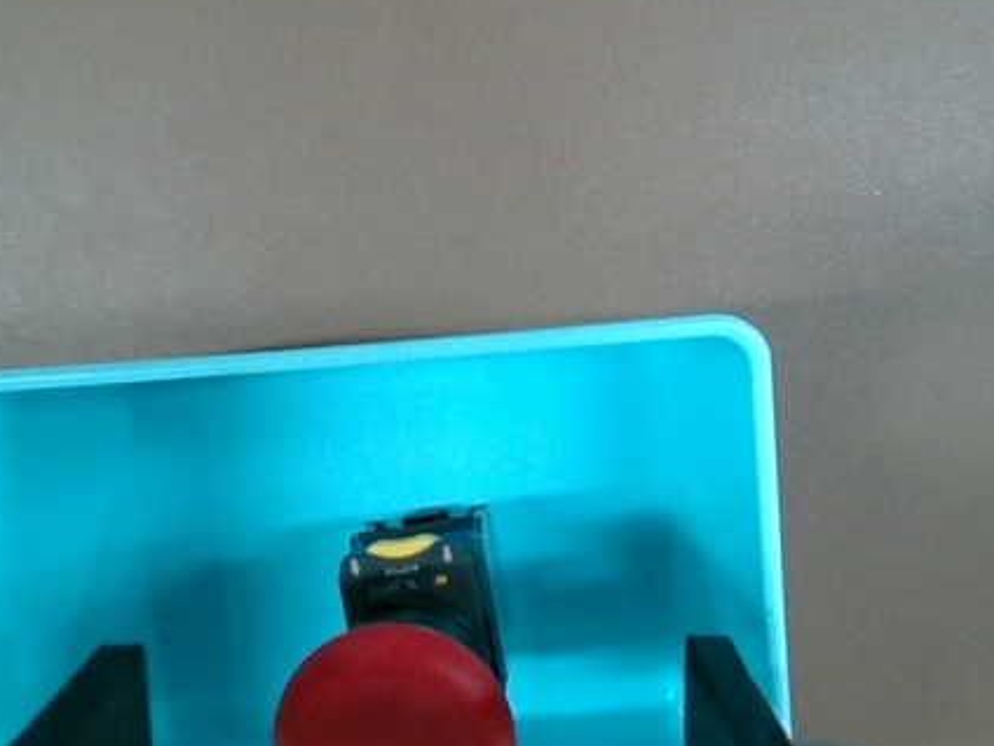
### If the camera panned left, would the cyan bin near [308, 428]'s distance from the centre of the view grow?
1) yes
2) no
2) no

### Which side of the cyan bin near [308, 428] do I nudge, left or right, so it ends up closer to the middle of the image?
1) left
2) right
1) left

